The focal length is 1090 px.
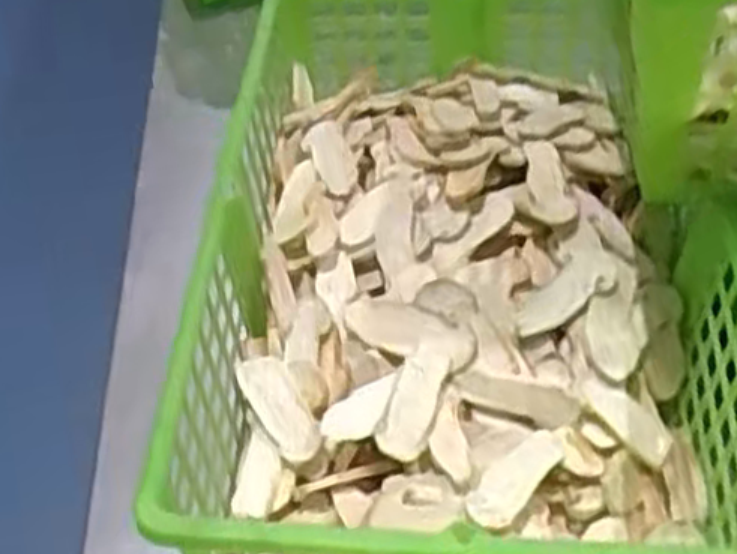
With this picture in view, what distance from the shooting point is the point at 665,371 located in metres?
0.485

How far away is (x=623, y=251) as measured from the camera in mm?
496

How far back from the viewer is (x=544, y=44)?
591mm

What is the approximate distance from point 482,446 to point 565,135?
173 mm

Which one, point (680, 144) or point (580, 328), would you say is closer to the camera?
point (680, 144)

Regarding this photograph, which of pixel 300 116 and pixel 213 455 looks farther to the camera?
pixel 300 116

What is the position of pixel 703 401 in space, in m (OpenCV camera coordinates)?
(0.134, 0.050, 0.453)

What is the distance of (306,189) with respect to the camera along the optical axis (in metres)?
0.518

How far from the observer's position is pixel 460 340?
45.5 cm

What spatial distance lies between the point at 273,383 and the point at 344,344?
1.36 inches

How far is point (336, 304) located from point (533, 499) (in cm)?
11.8

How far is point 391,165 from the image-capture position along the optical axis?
519mm

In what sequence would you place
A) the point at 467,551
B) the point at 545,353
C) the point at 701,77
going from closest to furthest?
the point at 467,551, the point at 701,77, the point at 545,353

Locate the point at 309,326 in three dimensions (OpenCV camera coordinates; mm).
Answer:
(-26, 22, 475)

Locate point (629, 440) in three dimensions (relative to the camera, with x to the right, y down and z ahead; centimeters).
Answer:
(10.3, 6.5, 44.5)

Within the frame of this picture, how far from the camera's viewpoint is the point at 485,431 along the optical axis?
0.441 meters

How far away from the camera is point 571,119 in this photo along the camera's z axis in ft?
1.791

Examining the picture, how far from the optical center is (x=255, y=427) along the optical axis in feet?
1.487

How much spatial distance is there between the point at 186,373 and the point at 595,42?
30.2 cm

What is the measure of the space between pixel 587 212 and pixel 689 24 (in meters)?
0.135

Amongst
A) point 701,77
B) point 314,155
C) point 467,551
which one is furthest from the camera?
point 314,155

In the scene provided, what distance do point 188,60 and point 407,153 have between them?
0.258m

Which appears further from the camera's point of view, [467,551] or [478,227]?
[478,227]
